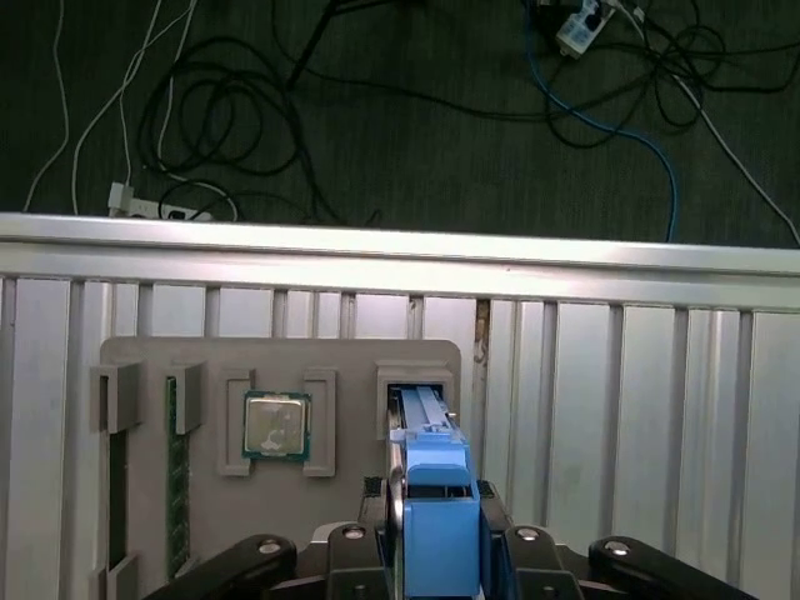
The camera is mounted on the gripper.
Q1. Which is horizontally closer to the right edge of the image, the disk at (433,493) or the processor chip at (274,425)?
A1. the disk

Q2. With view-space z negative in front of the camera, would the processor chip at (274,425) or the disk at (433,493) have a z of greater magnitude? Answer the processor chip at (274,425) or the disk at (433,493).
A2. the processor chip

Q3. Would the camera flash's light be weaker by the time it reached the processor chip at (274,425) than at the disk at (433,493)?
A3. yes

